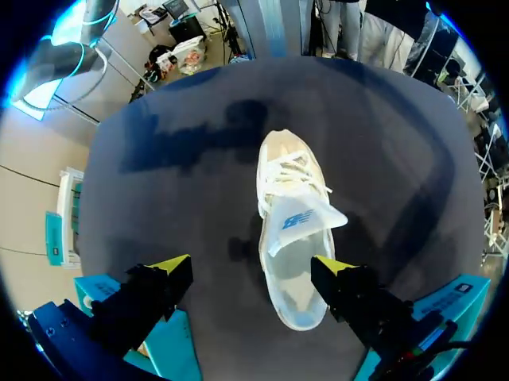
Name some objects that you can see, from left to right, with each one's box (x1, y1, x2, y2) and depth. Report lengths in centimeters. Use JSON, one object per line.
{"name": "clear plastic bag", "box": [178, 48, 205, 75], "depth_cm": 144.3}
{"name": "white sneaker", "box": [257, 130, 348, 331], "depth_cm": 12.9}

